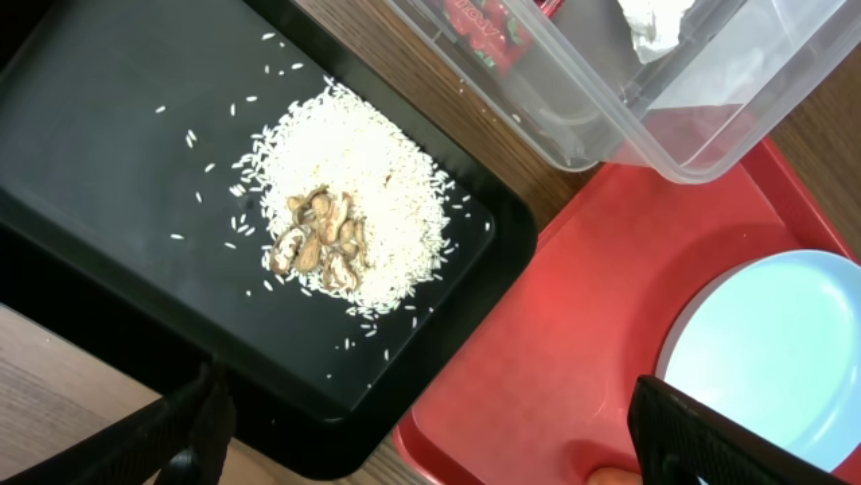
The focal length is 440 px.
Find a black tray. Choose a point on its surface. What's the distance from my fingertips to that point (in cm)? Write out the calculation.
Where the fingertips would meet: at (427, 398), depth ≈ 9.5 cm
Black tray: at (136, 291), depth ≈ 23.6 cm
Ahead = object depth - fingertip depth = 23.6 - 9.5 = 14.1 cm
Right of the fingertips ≈ -16.0 cm
Down from the fingertips ≈ -0.8 cm
Distance = sqrt(ahead^2 + right^2 + down^2) = sqrt(14.1^2 + (-16.0)^2 + (-0.8)^2) = 21.3 cm
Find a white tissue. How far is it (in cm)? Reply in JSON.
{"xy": [659, 28], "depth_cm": 22.7}
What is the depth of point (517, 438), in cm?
29.2
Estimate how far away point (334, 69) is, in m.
0.226
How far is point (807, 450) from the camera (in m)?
0.335
